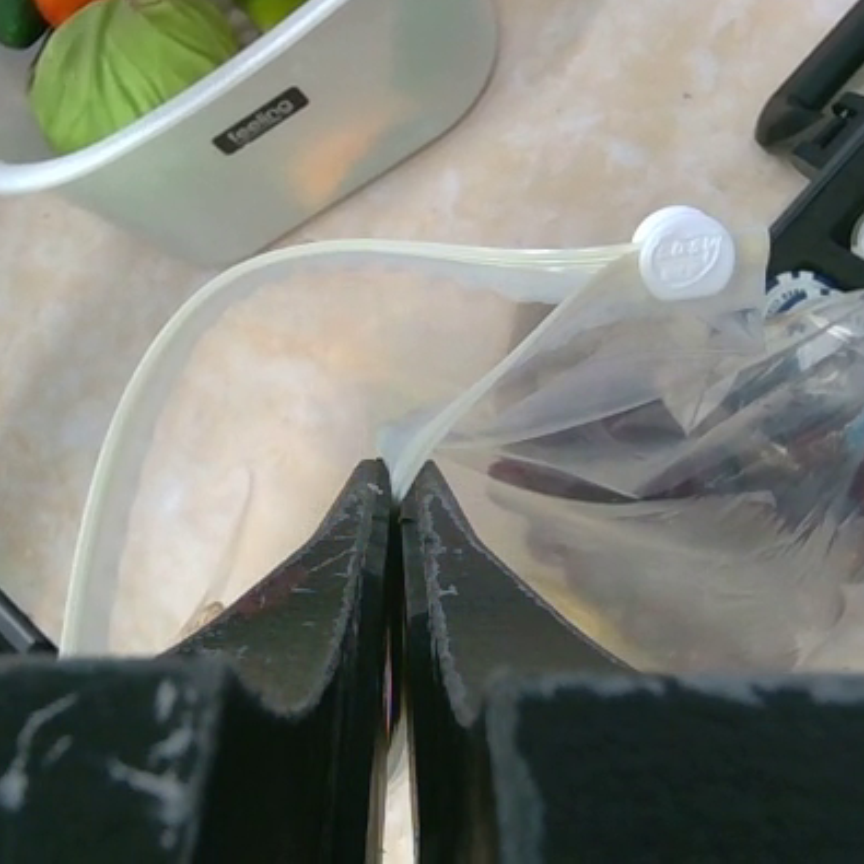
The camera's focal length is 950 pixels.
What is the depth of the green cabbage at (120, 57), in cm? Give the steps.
True size ≈ 9.4 cm
Endpoints: (33, 108), (211, 4)
Size in the image = sqrt((211 - 33)^2 + (108 - 4)^2) = 206 px
Distance = focal length * true size / size in the image = 950 * 9.4 / 206 = 43.3 cm
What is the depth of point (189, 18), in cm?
42.7
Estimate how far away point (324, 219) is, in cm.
51.3
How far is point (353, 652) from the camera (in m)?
0.077
